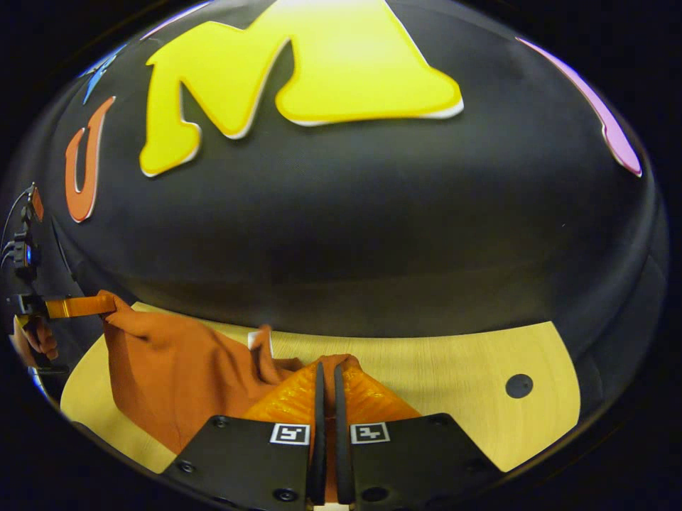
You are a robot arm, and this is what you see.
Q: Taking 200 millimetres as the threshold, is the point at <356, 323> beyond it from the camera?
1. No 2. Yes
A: 2
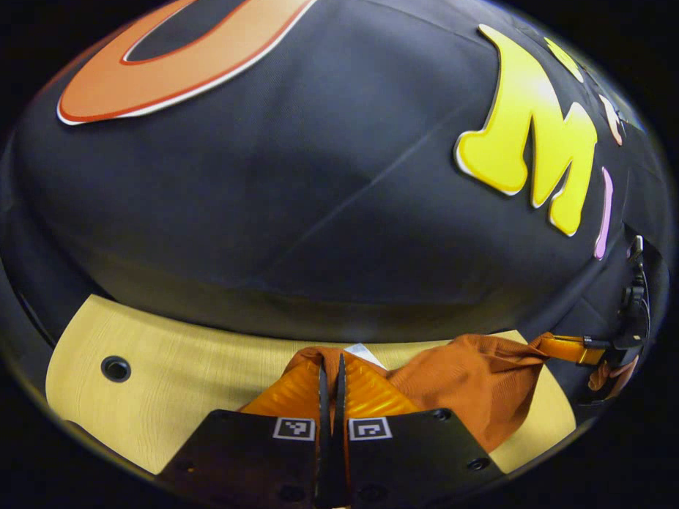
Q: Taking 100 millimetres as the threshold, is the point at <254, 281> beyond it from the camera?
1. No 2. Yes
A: 2
